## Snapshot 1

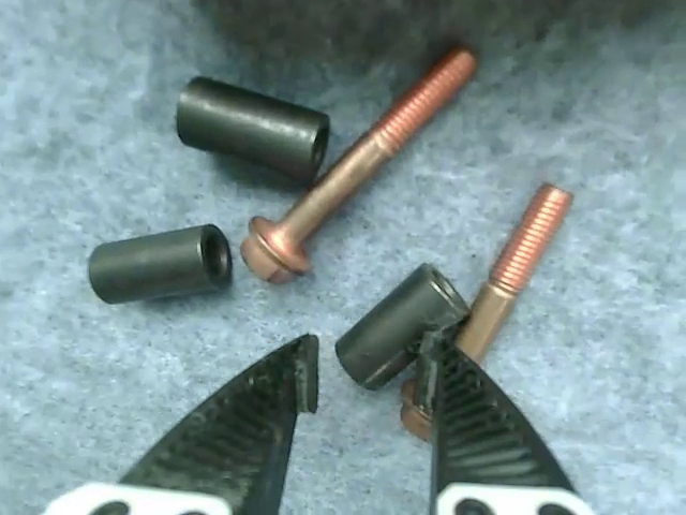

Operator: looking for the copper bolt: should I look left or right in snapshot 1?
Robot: Right.
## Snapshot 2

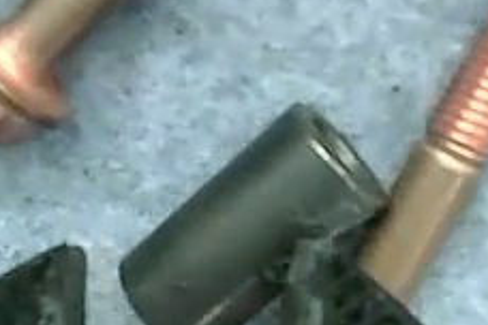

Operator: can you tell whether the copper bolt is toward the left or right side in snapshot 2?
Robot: Right.
